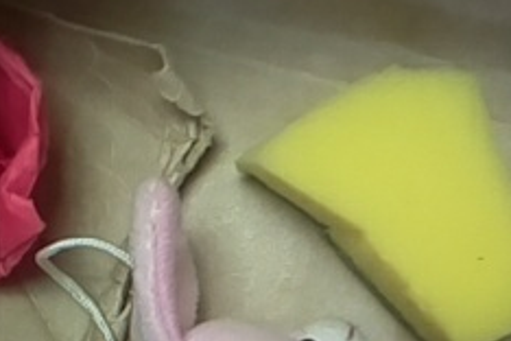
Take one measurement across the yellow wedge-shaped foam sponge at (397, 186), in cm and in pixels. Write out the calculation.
Physical size ≈ 5.3 cm
Endpoints: (341, 98), (495, 339)
Size in pixels = √((495 − 341)² + (339 − 98)²) = 286 px
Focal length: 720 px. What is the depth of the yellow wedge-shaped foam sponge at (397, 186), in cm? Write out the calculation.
Distance = focal length × physical size ÷ size in pixels = 720 × 5.3 ÷ 286 = 13.3 cm
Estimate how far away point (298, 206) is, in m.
0.146
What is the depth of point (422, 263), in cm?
13.1
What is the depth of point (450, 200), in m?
0.132
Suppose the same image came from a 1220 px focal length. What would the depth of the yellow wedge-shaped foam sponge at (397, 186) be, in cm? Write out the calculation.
Distance = focal length × physical size ÷ size in pixels = 1220 × 5.3 ÷ 286 = 22.6 cm
